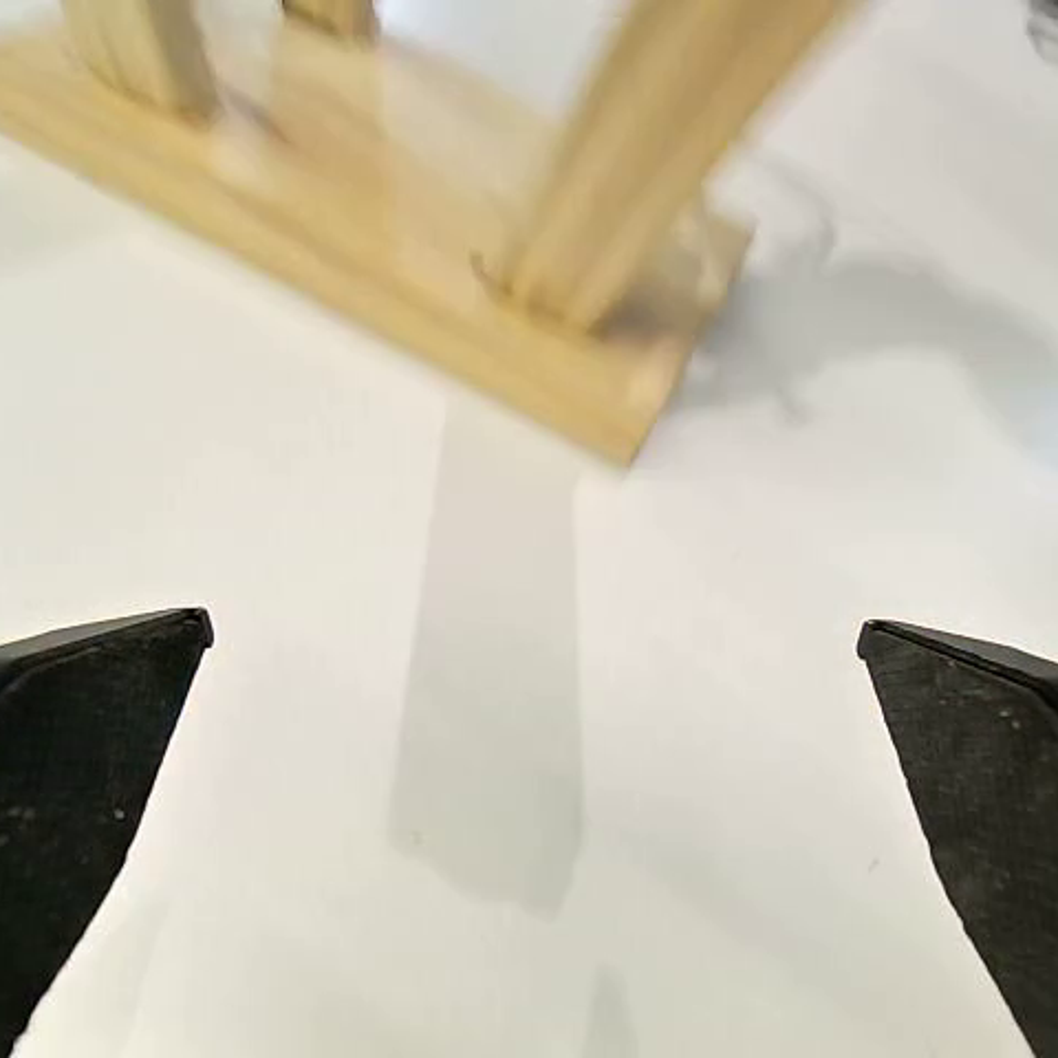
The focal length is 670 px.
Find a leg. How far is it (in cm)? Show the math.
Position in the image: (691, 67)
Edges: (591, 82), (708, 172)
Size in the image = √((708 − 591)² + (172 − 82)²) = 148 px
True size ≈ 3.7 cm
Depth = focal length × true size / size in the image = 670 × 3.7 / 148 = 16.8 cm
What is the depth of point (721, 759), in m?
0.18
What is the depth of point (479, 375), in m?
0.22
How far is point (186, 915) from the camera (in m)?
0.13
